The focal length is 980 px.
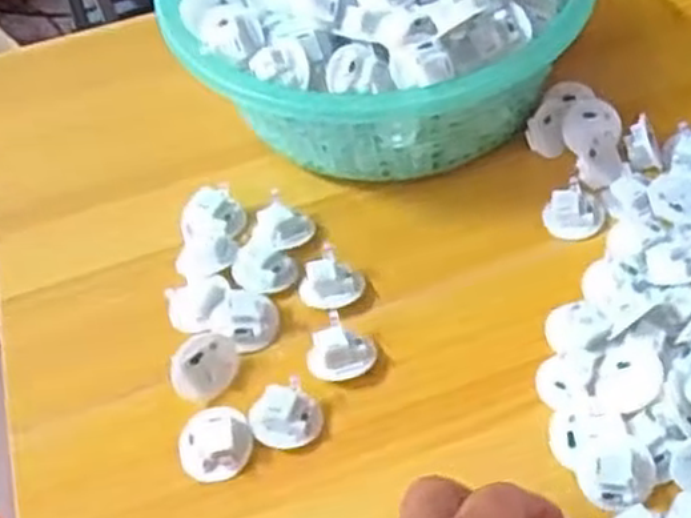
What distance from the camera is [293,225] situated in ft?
1.735

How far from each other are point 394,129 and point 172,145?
0.189m

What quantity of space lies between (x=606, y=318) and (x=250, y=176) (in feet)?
0.855

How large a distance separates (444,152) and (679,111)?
0.520 ft

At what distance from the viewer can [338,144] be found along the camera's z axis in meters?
0.522

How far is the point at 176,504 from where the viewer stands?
44.7 cm

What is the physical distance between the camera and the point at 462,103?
494 mm

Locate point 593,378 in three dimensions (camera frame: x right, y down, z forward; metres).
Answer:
(0.116, 0.056, 0.446)

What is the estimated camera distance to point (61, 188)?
601mm

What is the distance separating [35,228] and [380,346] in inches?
8.51

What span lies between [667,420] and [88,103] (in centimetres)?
42.0

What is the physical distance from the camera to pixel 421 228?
537mm

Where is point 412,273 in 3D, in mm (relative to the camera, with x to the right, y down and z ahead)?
(36, 8, 517)

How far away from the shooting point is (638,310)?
0.451 meters

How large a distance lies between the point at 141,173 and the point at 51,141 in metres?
0.058

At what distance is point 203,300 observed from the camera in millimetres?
507

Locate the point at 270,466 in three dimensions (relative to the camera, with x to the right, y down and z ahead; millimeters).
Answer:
(-32, 94, 456)

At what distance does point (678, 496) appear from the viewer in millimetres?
411
